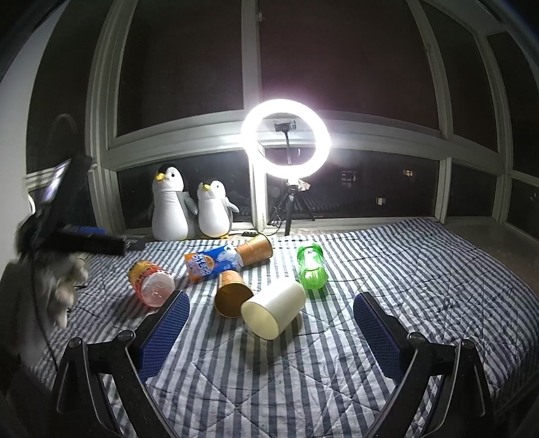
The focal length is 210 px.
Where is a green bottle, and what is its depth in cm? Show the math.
Position in the image: (313, 276)
Edge pixels: (299, 269), (323, 264)
Span in the image = sqrt((323 - 299)^2 + (269 - 264)^2) = 25 px
Actual span: about 5.1 cm
Depth = focal length * actual span / span in the image = 210 * 5.1 / 25 = 42.8 cm
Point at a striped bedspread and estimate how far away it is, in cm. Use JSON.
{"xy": [317, 380], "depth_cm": 23.0}
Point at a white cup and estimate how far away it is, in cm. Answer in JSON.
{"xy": [274, 308], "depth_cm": 29.6}
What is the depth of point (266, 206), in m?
0.810
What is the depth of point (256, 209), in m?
0.803
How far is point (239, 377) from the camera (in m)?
0.241
